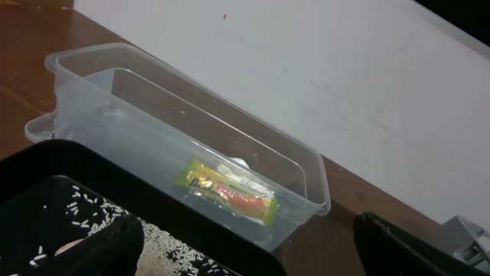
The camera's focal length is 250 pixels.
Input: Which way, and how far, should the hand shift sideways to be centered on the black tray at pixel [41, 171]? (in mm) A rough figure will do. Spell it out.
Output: left by one hundred ninety-six millimetres
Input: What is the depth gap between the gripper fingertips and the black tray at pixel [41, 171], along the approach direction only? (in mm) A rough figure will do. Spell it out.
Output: one hundred twenty-four millimetres
